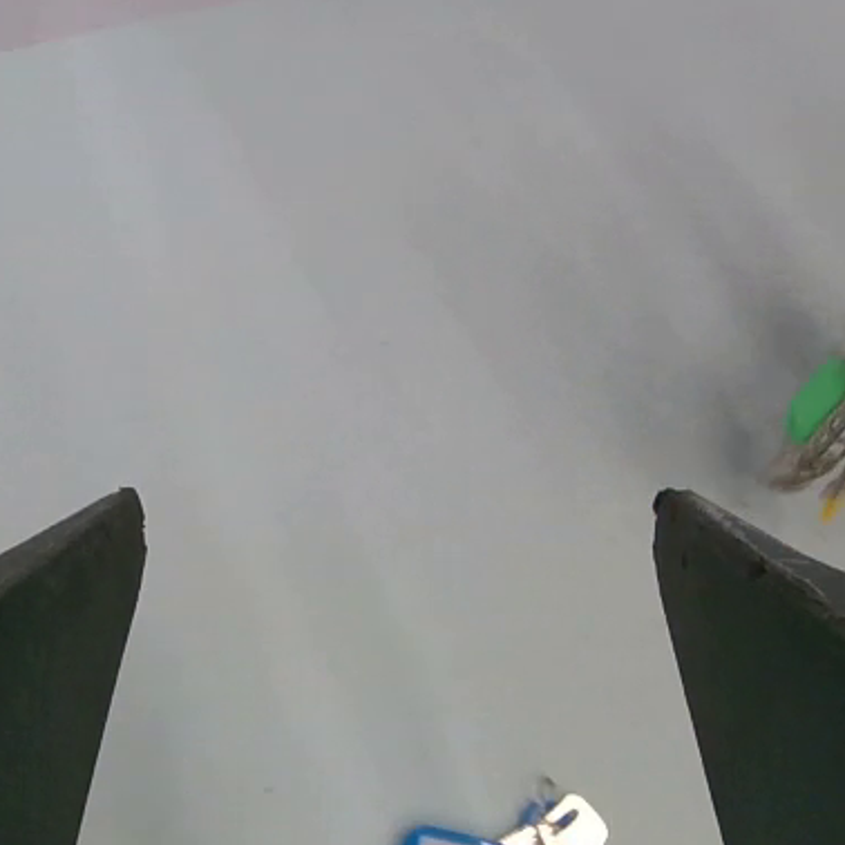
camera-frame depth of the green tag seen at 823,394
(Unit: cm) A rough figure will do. around 38 cm
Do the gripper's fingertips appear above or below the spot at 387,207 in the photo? below
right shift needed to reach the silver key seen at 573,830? yes
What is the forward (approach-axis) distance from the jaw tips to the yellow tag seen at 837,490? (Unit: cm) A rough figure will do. around 16 cm
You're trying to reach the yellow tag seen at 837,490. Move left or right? right
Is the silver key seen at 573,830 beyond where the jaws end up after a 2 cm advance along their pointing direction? no
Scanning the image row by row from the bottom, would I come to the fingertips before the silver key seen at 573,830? no
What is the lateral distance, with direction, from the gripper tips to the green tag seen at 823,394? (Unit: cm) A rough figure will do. 19 cm right
